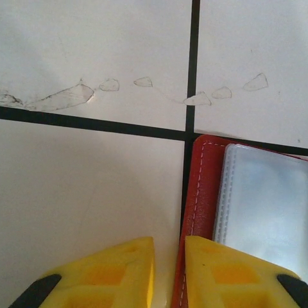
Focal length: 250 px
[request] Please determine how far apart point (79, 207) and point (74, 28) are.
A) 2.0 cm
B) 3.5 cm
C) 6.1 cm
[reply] C
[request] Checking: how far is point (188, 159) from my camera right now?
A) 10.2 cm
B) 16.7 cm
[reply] A
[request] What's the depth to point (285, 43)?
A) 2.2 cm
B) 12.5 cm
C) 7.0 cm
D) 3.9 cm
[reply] B
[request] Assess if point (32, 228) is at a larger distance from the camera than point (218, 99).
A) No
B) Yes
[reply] A
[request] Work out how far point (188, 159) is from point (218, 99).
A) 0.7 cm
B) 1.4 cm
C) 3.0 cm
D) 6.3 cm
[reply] C
